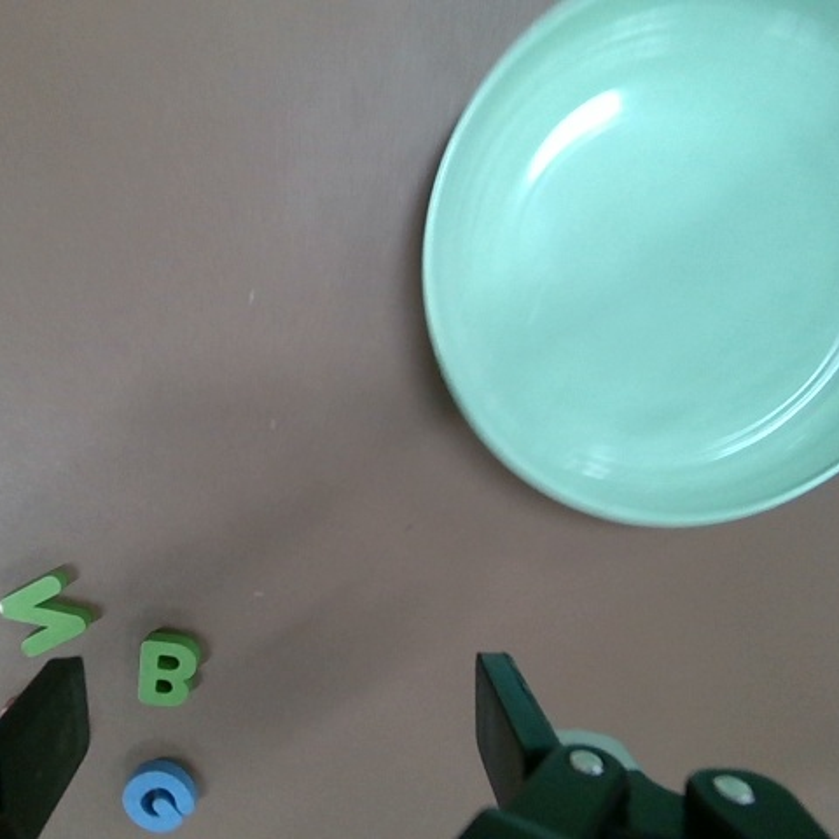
Straight-line range from the fingertips to the green plate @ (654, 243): 8 inches.
